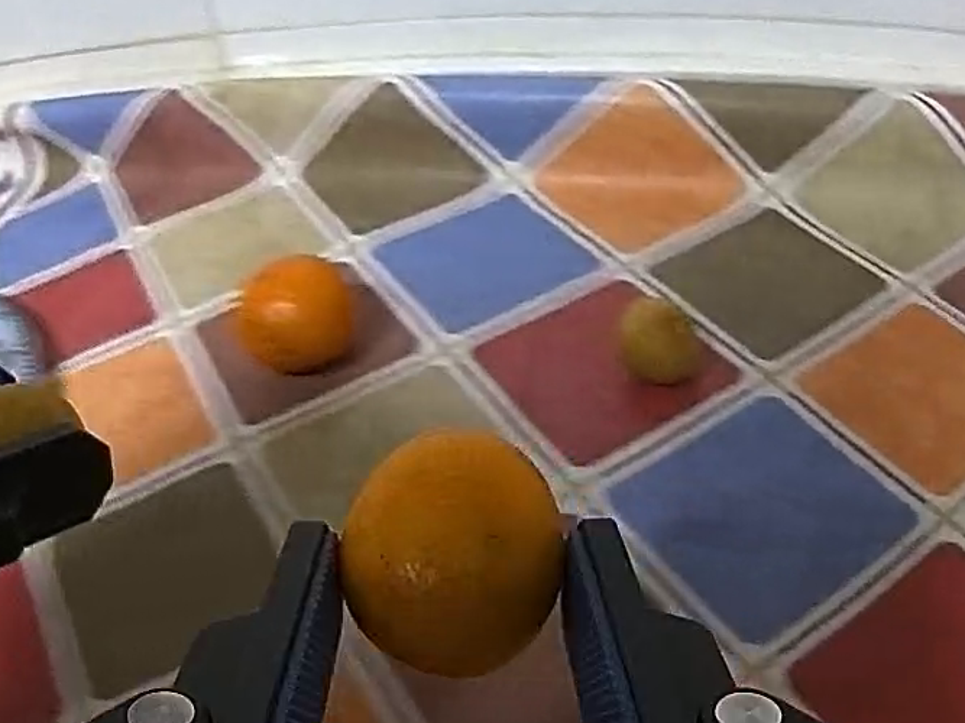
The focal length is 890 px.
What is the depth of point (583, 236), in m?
0.35
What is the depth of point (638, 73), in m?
0.36
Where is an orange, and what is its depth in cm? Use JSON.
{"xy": [455, 573], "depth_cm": 10.8}
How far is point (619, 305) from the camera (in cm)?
31.4
